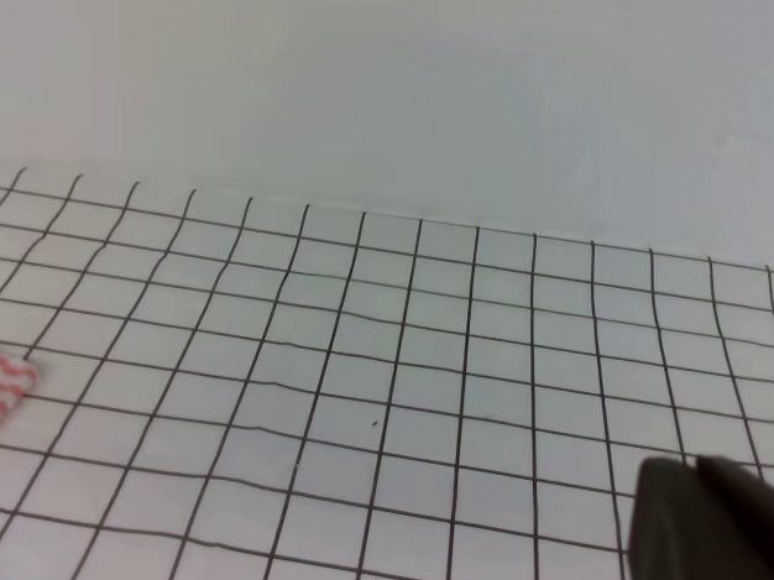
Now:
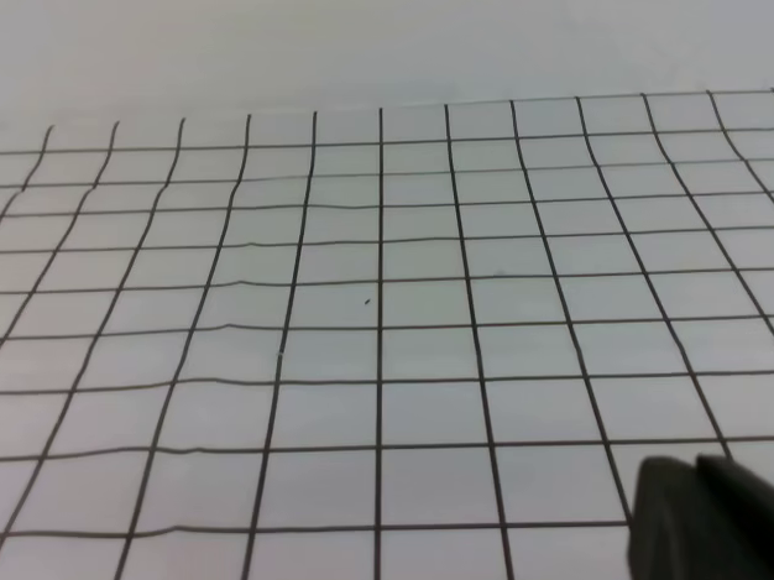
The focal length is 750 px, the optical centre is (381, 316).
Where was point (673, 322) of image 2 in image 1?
[618, 496]
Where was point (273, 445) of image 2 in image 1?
[278, 552]
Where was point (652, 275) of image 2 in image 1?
[613, 444]
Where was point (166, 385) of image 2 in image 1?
[202, 478]
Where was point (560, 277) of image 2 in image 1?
[537, 431]
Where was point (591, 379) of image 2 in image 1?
[540, 539]
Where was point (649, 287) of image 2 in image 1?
[608, 457]
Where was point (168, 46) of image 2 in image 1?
[248, 141]
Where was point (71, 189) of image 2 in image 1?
[144, 254]
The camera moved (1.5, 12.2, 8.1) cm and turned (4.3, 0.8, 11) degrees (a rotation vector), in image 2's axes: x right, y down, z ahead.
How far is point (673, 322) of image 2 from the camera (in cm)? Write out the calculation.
Same point in image 1: (618, 496)
Lens distortion: small
Corrected for the turn = (618, 496) rotated by (-4.3, -0.8, -11) degrees = (647, 507)
Shift in y = 507 - 322 = 185 px
Pixels from centre = 507 - 316 = 191 px
Depth = (focal length × move down - pixels from centre × move ahead) / shift = (750 × 12.2 - 191 × 8.1) / 185 = (9150 - 1547.1) / 185 = 7602.9 / 185 = 41.1 cm
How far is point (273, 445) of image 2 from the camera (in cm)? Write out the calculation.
Same point in image 1: (278, 552)
Lens distortion: small
Corrected for the turn = (278, 552) rotated by (-4.3, -0.8, -11) degrees = (318, 633)
Shift in y = 633 - 445 = 188 px
Pixels from centre = 633 - 316 = 317 px
Depth = (focal length × move down - pixels from centre × move ahead) / shift = (750 × 12.2 - 317 × 8.1) / 188 = (9150 - 2567.7) / 188 = 6582.3 / 188 = 35.0 cm
